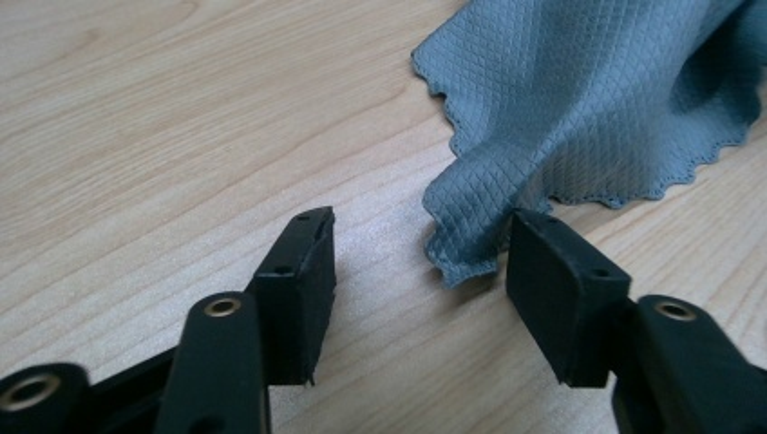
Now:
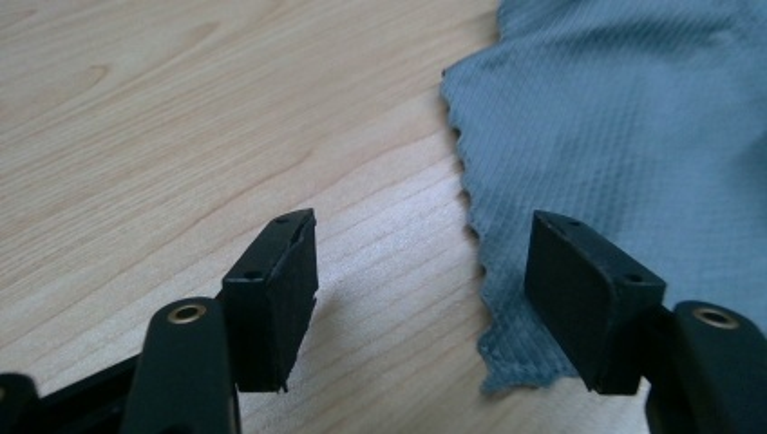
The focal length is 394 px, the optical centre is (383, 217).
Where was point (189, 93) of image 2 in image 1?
[279, 30]
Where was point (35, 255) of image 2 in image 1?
[146, 166]
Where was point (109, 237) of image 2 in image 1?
[214, 154]
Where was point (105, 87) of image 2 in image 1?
[197, 21]
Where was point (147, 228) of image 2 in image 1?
[251, 148]
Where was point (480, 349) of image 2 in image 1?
hidden
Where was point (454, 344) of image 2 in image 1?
hidden
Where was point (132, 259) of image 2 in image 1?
[239, 174]
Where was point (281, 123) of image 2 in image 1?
[372, 62]
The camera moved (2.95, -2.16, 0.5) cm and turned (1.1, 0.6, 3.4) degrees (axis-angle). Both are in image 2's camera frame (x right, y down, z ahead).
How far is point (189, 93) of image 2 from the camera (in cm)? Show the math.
Same point in image 1: (279, 30)
Lens distortion: small
Without the rotation = (279, 30) rotated by (-1.1, -0.6, -3.4) degrees = (265, 45)
Disparity in x = 265 − 189 = 76 px
Pixels from centre = 265 − 383 = -118 px
Depth = (focal length × move right − pixels from centre × move ahead) ÷ disparity = (394 × 2.95 − (-118) × 0.5) ÷ 76 = (1162.3 − (-59)) ÷ 76 = 1221.3 ÷ 76 = 16.1 cm
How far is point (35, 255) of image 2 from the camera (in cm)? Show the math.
Same point in image 1: (146, 166)
Lens distortion: small
Without the rotation = (146, 166) rotated by (-1.1, -0.6, -3.4) degrees = (138, 188)
Disparity in x = 138 − 35 = 103 px
Pixels from centre = 138 − 383 = -245 px
Depth = (focal length × move right − pixels from centre × move ahead) ÷ disparity = (394 × 2.95 − (-245) × 0.5) ÷ 103 = (1162.3 − (-122.5)) ÷ 103 = 1284.8 ÷ 103 = 12.5 cm
